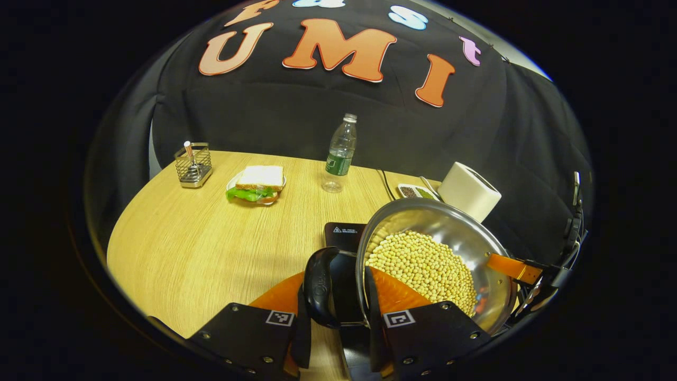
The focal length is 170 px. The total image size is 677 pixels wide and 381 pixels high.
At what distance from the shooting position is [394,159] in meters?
0.67

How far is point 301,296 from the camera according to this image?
9.3 centimetres

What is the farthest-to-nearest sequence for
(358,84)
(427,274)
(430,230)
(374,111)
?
(374,111) → (358,84) → (430,230) → (427,274)

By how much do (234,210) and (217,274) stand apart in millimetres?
169

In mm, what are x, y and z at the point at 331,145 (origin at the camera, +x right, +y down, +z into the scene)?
(-20, -139, 400)

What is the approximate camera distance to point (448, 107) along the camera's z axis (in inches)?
19.92

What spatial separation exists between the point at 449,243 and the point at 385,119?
1.725 ft

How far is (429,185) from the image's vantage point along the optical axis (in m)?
0.64

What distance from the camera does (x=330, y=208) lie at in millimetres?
403

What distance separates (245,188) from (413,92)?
662 mm

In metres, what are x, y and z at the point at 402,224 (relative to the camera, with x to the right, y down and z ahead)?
(0.094, 0.049, 0.239)

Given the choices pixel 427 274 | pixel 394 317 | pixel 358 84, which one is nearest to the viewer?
pixel 394 317

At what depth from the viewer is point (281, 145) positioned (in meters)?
0.61

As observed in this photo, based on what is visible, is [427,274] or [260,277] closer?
[427,274]

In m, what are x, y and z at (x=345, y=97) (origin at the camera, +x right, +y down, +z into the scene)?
(0.018, -0.390, 0.500)

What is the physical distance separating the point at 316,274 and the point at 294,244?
194mm

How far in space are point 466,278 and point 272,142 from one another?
73.9 centimetres

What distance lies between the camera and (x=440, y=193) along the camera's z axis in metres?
0.59

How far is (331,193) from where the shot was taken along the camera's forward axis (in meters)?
0.45

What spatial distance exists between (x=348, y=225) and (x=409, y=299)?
8.12 inches

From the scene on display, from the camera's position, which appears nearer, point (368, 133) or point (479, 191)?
point (479, 191)

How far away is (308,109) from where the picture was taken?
0.53 metres
